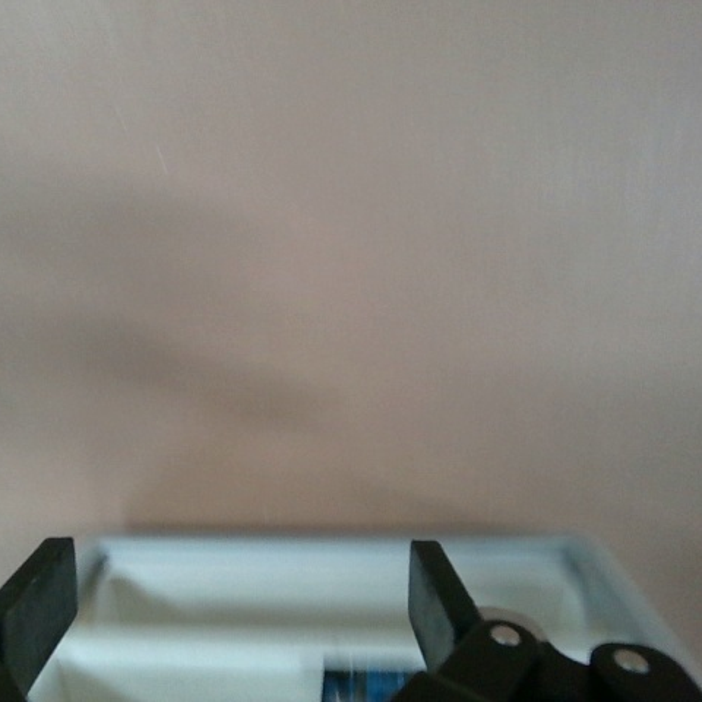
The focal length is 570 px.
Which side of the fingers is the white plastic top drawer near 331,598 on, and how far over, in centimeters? 3.9 cm right
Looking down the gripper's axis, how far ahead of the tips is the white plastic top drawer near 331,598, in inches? around 5.3 in
